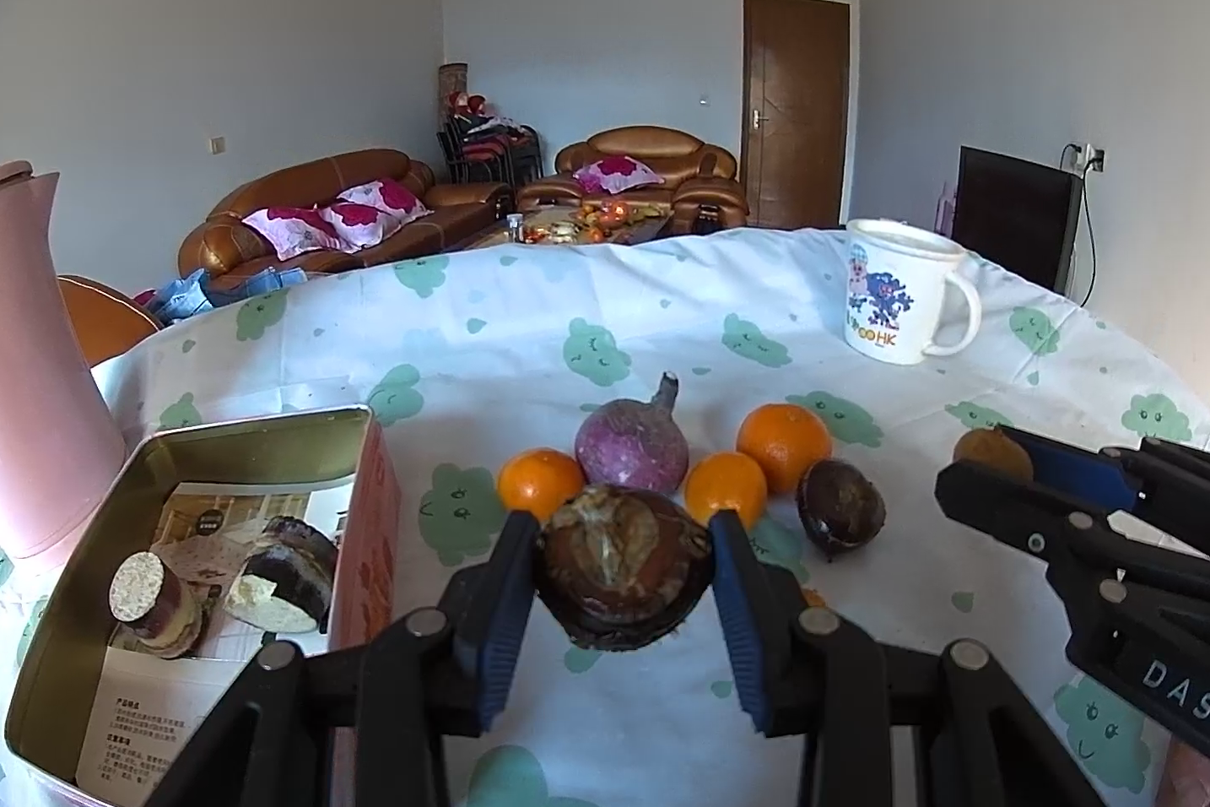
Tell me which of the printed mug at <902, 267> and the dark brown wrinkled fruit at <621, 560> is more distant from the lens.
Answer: printed mug
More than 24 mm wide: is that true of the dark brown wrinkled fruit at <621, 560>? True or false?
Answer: true
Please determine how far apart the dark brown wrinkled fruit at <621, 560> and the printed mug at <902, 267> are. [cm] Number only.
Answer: 32.1
